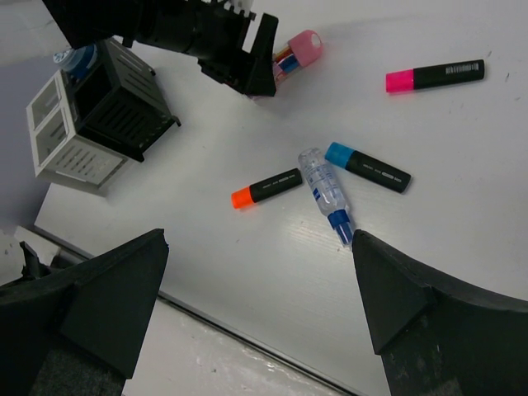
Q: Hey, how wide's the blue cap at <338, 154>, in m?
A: approximately 0.028 m
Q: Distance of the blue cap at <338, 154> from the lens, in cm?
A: approximately 40.1 cm
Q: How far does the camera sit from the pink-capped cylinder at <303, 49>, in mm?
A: approximately 457 mm
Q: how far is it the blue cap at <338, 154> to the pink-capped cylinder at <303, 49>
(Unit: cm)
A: approximately 17.0 cm
